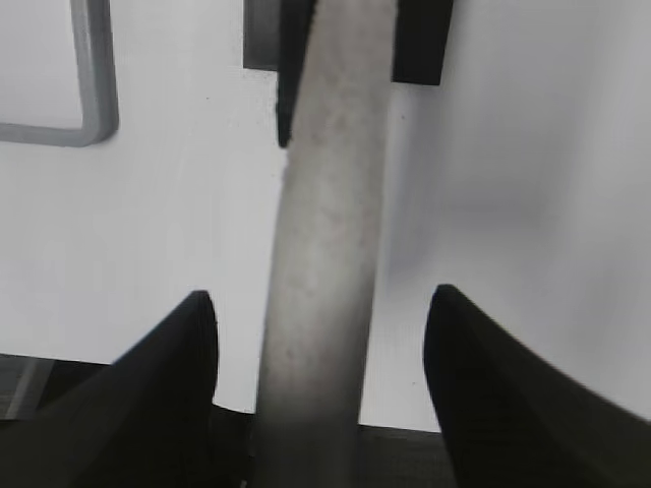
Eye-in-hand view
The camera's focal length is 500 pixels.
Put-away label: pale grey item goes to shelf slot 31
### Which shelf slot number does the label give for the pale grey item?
The label gives shelf slot 31.

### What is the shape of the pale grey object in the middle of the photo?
It is long and narrow, like a strip or rod.

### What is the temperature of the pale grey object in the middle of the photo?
I can't tell its temperature from a photo.

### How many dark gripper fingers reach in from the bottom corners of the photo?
There are two dark gripper fingers.

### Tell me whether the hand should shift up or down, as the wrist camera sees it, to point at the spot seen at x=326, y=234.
up

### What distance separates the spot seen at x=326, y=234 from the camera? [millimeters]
77

